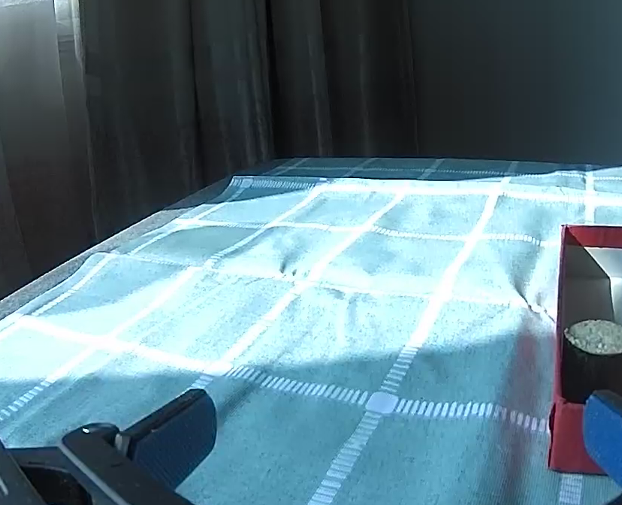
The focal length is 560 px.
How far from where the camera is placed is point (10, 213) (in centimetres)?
72.3

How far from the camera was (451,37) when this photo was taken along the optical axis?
1232mm

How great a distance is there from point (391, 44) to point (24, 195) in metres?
0.918

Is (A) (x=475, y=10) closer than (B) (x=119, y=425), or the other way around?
(B) (x=119, y=425)

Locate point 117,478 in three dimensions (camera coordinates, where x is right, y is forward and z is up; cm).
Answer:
(-3.2, 8.2, -3.6)

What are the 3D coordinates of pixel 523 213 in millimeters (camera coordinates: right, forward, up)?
(180, 451, 34)

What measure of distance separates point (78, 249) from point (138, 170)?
187 millimetres

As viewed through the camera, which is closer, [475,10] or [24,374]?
[24,374]

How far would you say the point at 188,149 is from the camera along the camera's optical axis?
92.2cm

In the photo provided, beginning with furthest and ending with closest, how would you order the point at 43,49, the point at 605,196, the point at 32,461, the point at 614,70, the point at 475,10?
the point at 475,10 → the point at 614,70 → the point at 43,49 → the point at 605,196 → the point at 32,461

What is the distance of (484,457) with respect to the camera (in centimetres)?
20.1

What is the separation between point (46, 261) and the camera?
2.573 feet

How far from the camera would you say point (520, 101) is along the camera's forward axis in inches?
46.28

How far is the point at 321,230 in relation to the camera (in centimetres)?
46.6

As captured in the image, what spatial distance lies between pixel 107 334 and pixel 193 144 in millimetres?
633

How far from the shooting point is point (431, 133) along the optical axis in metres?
1.351

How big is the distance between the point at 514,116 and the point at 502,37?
0.189m

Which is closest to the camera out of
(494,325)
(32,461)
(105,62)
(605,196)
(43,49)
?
(32,461)

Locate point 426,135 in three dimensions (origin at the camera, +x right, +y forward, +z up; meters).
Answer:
(0.284, 1.365, 0.295)

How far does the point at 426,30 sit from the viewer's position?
4.159 feet

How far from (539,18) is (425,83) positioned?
33.5cm

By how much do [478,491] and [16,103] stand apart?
80.7 cm

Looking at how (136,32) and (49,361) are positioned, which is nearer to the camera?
(49,361)
